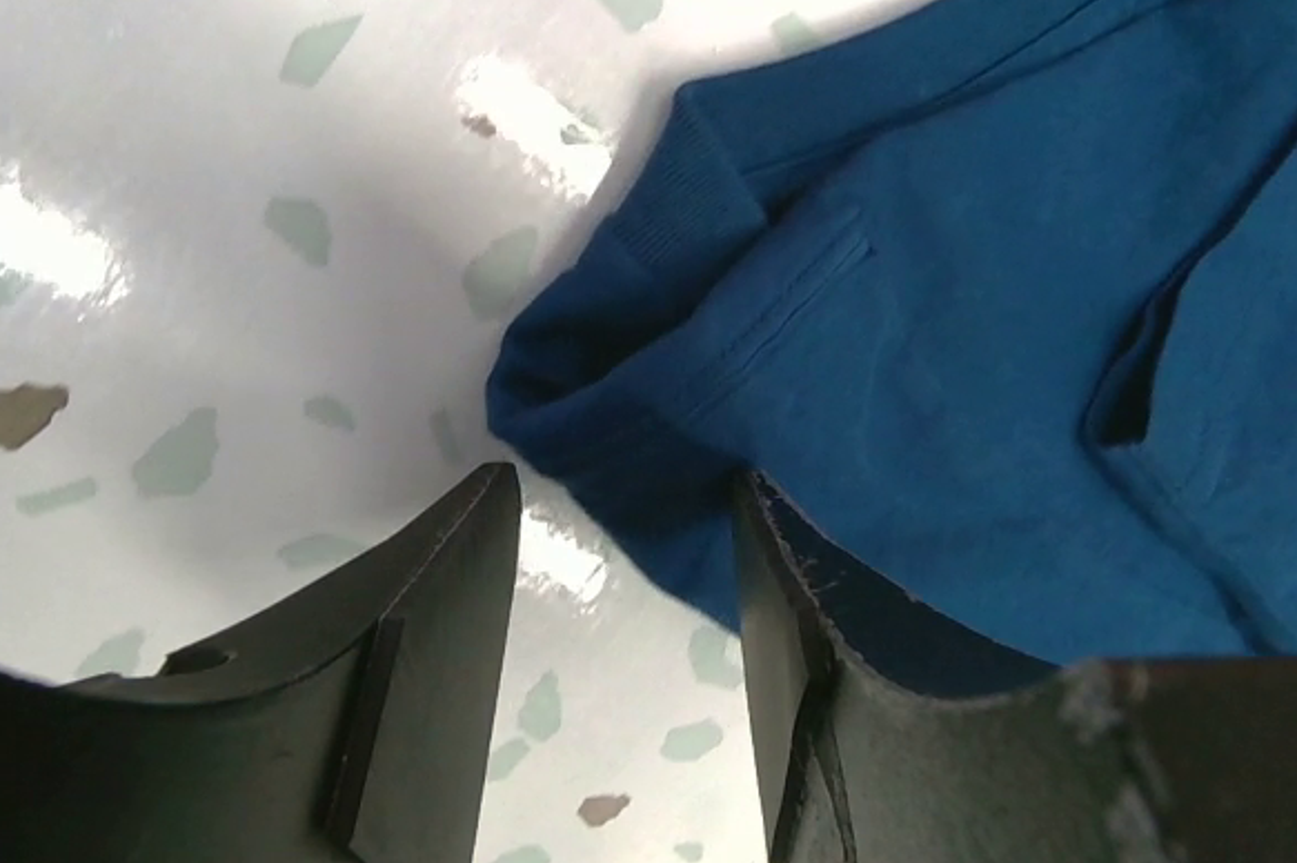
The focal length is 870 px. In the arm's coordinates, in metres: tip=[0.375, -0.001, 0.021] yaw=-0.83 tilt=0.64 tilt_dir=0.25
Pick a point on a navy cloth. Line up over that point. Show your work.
Navy cloth: at (1000, 270)
Spot straight below the gripper: (619, 481)
Offset right in the image ≈ 0.078 m
Offset up in the image ≈ 0.032 m
Image right, in the arm's axes = (cos(yaw), sin(yaw)) = (cos(-0.83), sin(-0.83)) = (0.675, -0.738)
Image up, in the arm's axes = (-sin(yaw), cos(yaw)) = (0.738, 0.675)
Move = offset right × image right + offset up × image up = 0.078 × (0.675, -0.738) + 0.032 × (0.738, 0.675) = (0.076, -0.036) m
New position = tip + move = (0.375, -0.001) + (0.076, -0.036) = (0.451, -0.037) m
Length of the move = √(0.076² + (-0.036)²) = 0.084 m
Lined up before the move (within 0.02 m)? 0.084 ≥ 0.02, so no
